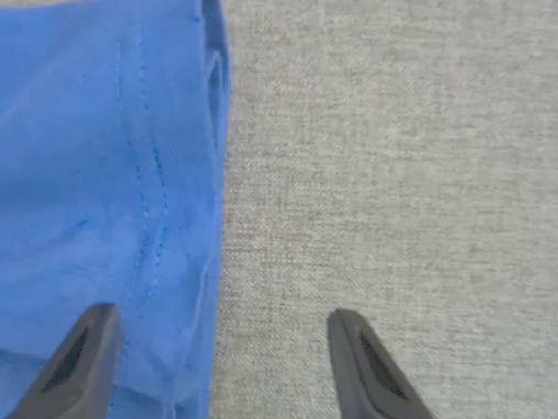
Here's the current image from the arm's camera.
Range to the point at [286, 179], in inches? 5.3 inches
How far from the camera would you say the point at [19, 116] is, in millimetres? 112 millimetres
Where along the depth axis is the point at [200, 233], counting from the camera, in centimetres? 11.8 centimetres
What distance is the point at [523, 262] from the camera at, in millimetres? 136 millimetres
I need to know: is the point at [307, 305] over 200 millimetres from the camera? no
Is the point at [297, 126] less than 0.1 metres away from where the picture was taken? no
